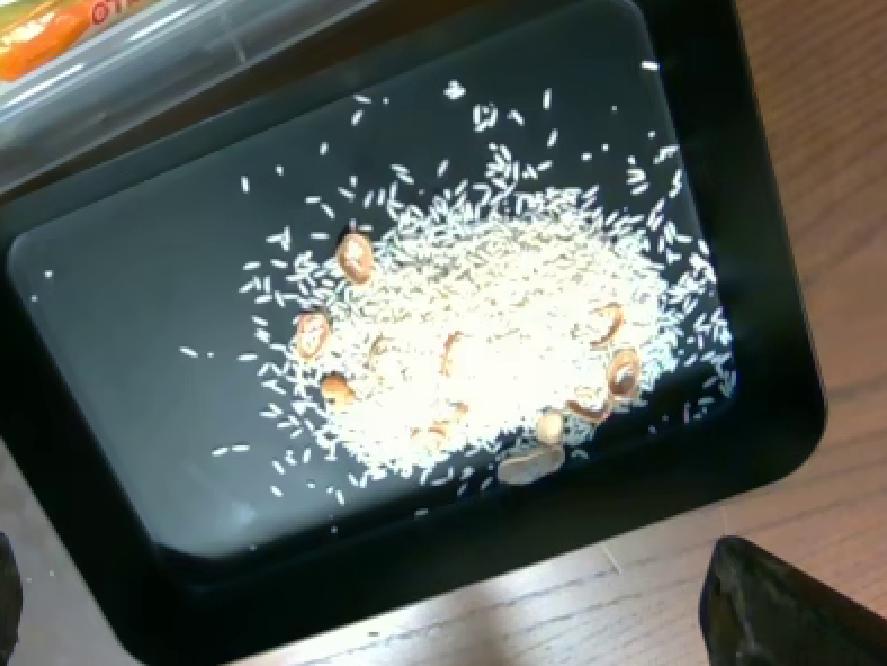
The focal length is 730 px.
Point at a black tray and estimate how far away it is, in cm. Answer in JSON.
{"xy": [226, 572], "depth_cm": 31.5}
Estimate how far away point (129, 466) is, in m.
0.300
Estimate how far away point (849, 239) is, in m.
0.273
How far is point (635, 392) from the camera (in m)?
0.287
